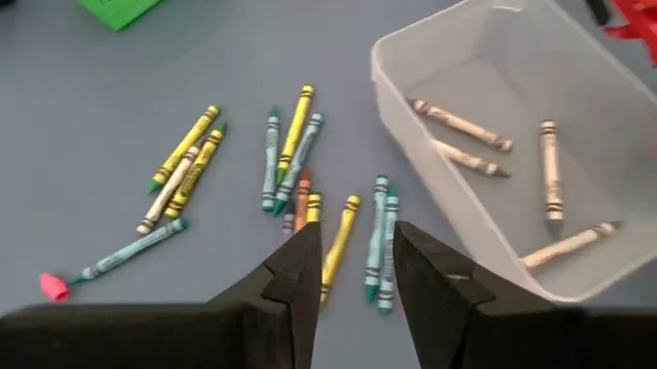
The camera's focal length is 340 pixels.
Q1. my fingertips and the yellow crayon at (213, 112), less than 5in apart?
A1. No.

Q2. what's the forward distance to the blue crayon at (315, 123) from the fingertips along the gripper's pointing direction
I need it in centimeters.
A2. 17.6cm.

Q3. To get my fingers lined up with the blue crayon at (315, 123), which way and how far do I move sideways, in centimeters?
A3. Left by 2.1cm.

